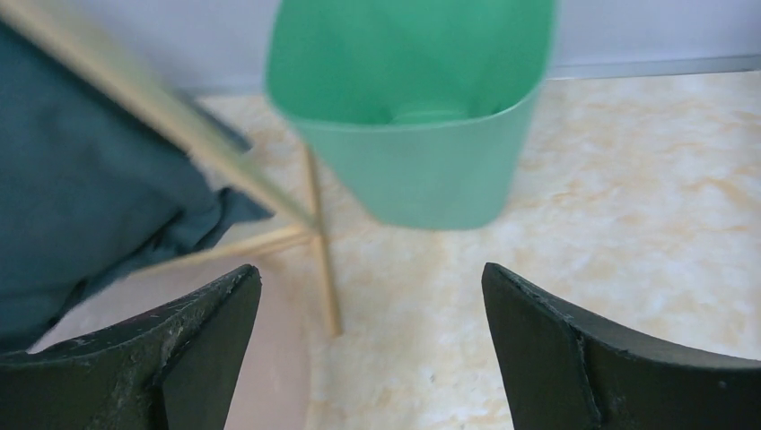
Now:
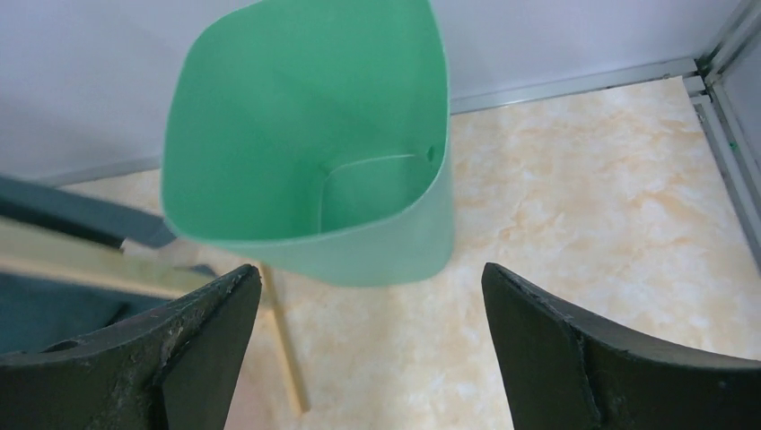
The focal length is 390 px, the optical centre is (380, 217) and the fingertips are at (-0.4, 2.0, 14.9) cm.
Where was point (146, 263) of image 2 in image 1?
[231, 155]
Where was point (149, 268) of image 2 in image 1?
[233, 156]
